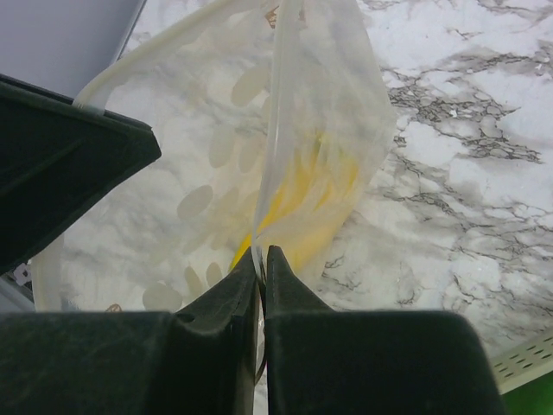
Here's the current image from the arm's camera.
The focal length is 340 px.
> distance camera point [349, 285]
35.0 centimeters.
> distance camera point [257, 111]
41.6 centimeters.
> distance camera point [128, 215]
45.3 centimeters.
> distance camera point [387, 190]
35.3 centimeters.
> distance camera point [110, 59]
53.6 centimeters.
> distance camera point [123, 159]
14.4 centimeters.
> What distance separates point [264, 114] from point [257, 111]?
1.1 centimeters.
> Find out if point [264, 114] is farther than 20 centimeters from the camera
Yes.
